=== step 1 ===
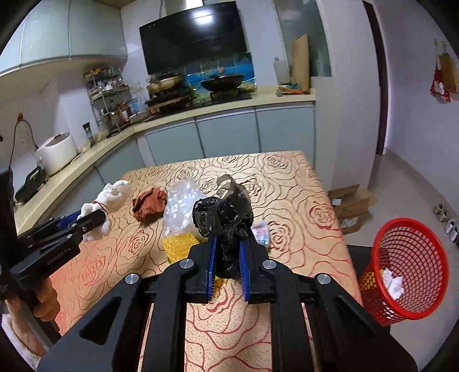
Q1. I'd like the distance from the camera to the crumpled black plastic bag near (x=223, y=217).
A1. Roughly 4.2 inches.

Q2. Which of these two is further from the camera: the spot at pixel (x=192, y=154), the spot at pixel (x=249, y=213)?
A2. The spot at pixel (x=192, y=154).

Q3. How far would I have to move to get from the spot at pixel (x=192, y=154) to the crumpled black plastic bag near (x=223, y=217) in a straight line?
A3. 42.1 inches or so.

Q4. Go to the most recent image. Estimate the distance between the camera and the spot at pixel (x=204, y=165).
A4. Roughly 20.9 inches.

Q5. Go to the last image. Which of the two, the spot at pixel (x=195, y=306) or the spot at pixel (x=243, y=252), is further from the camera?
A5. I'd go with the spot at pixel (x=195, y=306).

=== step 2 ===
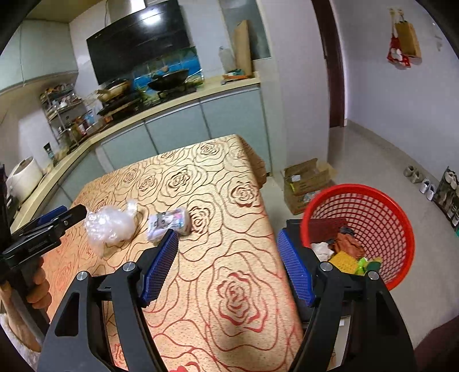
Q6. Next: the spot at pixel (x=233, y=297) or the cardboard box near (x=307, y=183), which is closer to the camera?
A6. It's the spot at pixel (x=233, y=297).

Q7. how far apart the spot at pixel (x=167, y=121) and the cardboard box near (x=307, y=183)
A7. I'd say 35.8 inches.

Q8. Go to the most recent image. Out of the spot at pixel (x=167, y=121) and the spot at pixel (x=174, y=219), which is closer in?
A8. The spot at pixel (x=174, y=219) is closer to the camera.

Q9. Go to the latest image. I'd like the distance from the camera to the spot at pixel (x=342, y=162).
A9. It's 52.5 inches away.

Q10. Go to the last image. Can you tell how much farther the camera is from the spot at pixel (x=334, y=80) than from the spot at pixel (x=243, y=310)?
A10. The spot at pixel (x=334, y=80) is farther by 53.0 inches.

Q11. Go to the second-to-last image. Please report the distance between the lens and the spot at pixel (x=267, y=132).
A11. I'd say 40.7 inches.

